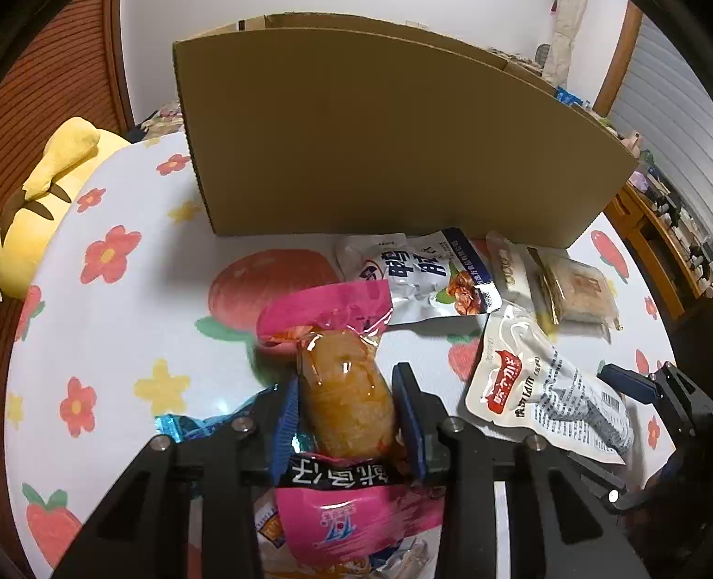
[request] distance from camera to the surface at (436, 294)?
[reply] 14.4 centimetres
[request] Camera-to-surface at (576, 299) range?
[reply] 15.9 centimetres
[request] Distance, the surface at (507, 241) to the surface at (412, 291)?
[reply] 9.9 centimetres
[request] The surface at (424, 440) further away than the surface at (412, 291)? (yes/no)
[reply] no
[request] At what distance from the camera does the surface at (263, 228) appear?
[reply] 16.1 centimetres
